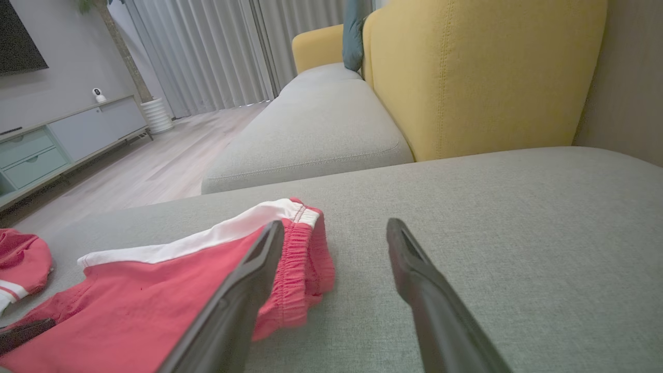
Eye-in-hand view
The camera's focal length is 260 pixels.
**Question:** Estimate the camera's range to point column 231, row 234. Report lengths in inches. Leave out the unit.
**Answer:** 9.9

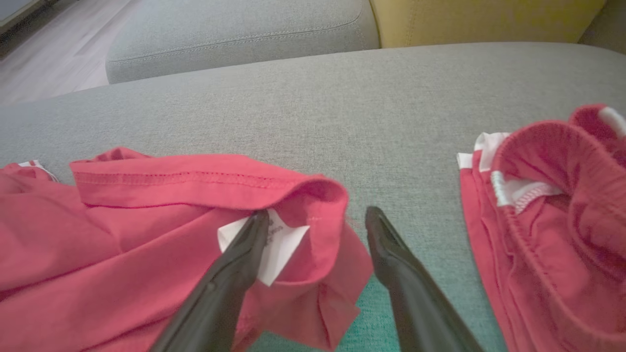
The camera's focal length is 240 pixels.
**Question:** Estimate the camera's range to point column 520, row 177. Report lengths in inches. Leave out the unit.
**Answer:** 5.6

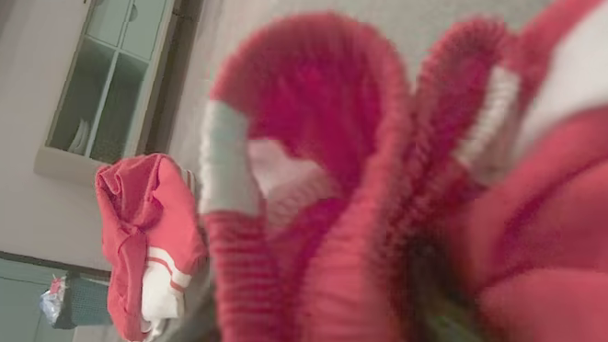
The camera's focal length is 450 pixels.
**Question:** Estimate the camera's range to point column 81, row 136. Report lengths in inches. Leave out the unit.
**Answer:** 83.7

